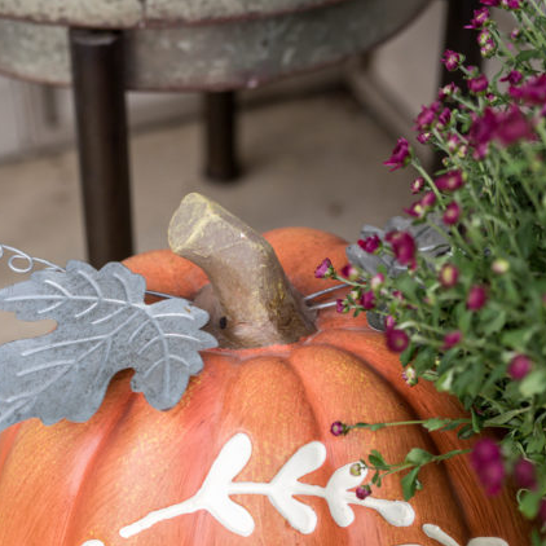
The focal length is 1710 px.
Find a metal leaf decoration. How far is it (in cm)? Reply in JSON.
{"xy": [91, 344], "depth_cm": 102.6}
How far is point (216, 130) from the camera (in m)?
1.981
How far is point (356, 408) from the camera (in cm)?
102.8
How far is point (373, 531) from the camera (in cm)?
101.6
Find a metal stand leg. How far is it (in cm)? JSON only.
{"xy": [101, 142], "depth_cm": 144.4}
